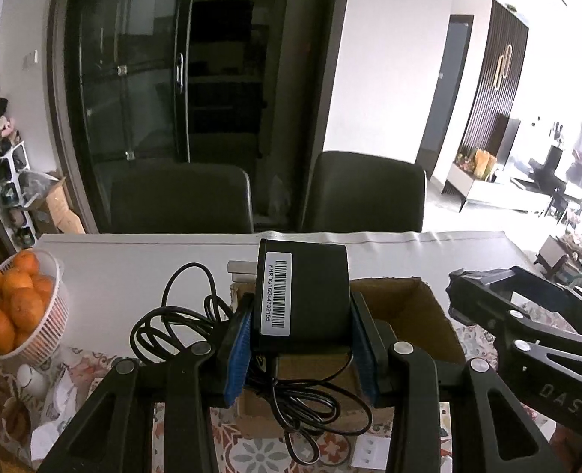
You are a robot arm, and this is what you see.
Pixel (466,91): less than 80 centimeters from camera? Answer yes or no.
no
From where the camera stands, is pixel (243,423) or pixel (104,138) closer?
pixel (243,423)
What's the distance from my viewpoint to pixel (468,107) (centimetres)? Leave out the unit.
199
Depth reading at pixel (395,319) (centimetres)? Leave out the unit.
34
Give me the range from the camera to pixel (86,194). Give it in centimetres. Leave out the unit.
134
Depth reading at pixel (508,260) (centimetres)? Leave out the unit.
59
